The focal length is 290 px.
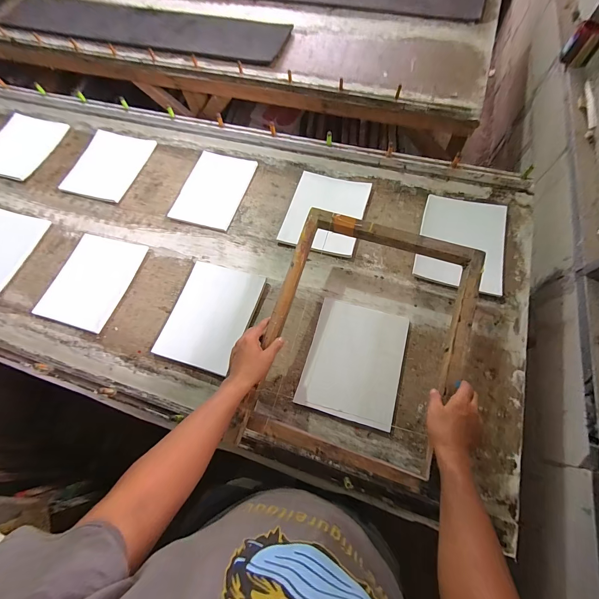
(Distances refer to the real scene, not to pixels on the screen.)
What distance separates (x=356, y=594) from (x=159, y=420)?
0.481 metres

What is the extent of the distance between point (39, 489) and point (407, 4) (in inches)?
92.38

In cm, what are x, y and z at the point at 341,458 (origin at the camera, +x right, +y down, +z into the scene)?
(7.6, 28.8, 53.1)

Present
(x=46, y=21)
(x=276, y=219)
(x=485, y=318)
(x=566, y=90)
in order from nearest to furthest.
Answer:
1. (x=485, y=318)
2. (x=276, y=219)
3. (x=566, y=90)
4. (x=46, y=21)

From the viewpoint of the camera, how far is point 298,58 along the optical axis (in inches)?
46.20

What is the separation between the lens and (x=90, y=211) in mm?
893

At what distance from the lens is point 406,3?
1252 millimetres

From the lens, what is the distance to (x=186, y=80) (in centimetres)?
123.2

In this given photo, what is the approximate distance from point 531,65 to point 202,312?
6.637ft

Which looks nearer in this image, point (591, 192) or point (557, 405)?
point (557, 405)

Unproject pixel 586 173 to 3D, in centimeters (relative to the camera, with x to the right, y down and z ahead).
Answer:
(102.5, -44.9, 104.9)

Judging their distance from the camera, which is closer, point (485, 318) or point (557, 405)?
point (485, 318)

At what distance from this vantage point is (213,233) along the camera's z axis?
85.8 centimetres

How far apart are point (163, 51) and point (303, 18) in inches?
23.60

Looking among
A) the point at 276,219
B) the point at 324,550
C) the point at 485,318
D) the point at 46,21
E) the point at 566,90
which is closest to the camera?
the point at 324,550

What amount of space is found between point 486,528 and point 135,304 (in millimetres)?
848

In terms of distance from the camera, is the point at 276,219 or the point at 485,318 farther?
the point at 276,219

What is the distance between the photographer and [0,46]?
1284 mm

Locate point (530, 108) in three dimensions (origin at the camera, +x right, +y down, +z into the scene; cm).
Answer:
(114.3, -94.8, 145.4)

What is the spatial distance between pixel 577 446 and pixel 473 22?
1559mm

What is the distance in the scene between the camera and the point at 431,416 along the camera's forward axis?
52.4cm

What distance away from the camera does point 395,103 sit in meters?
1.050

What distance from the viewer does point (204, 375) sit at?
71.0 centimetres
